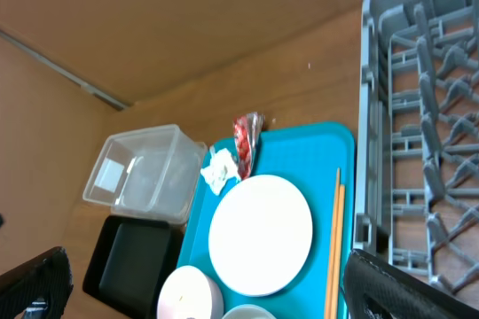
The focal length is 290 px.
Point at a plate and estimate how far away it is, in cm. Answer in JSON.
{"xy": [260, 233], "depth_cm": 46.1}
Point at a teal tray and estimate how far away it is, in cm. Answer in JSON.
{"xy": [303, 151], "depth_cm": 47.5}
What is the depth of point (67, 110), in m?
1.033
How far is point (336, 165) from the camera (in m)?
0.427
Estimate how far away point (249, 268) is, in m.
0.446
